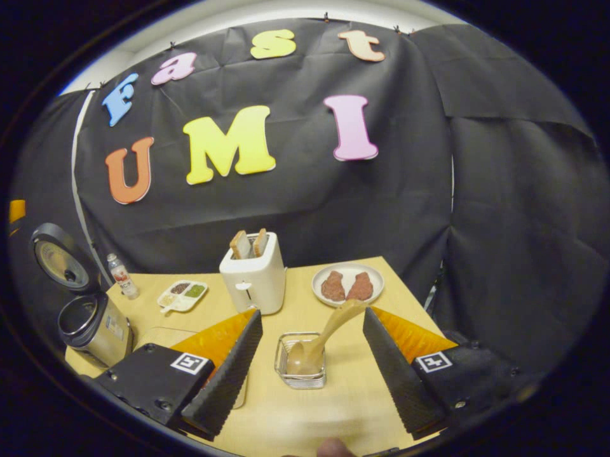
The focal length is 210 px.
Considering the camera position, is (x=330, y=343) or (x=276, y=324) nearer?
(x=330, y=343)

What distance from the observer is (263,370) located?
0.30 m

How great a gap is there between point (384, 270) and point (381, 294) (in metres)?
0.13

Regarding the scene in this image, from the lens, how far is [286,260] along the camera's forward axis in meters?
0.81

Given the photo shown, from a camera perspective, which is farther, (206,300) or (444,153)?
(444,153)

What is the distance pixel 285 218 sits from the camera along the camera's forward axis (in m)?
0.76

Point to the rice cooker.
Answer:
(91,324)

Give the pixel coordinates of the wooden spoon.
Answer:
[325, 336]

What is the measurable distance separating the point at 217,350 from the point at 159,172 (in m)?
0.89

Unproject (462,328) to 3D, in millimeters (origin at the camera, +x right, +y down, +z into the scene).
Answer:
(761, 545, 649)

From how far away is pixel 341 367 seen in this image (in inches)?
11.49

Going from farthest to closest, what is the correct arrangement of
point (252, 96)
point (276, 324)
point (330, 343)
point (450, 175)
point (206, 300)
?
point (450, 175), point (252, 96), point (206, 300), point (276, 324), point (330, 343)

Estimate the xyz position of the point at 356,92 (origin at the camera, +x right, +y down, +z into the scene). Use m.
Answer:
(0.200, -0.625, 0.632)

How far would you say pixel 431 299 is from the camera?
0.90 m

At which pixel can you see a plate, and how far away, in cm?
[348, 285], 54.6 cm

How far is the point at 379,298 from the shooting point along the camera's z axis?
482 millimetres

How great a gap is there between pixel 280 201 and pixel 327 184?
187 millimetres

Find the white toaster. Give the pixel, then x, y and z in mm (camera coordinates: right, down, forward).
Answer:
[253,276], at (-112, 118, 426)

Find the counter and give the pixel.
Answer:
(345, 407)

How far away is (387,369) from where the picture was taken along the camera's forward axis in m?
0.08

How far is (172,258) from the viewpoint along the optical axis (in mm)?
773

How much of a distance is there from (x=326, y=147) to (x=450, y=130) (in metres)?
0.60

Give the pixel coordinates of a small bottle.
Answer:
(121, 277)
